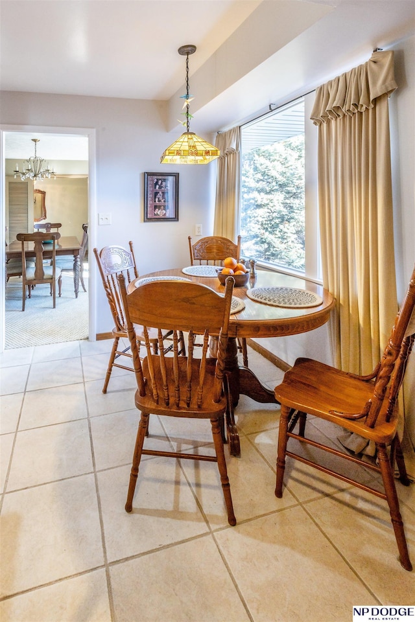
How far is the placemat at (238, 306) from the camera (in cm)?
185.5
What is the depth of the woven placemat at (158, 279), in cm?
236.9
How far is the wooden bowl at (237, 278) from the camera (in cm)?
229.5
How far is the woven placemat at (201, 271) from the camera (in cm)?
277.3
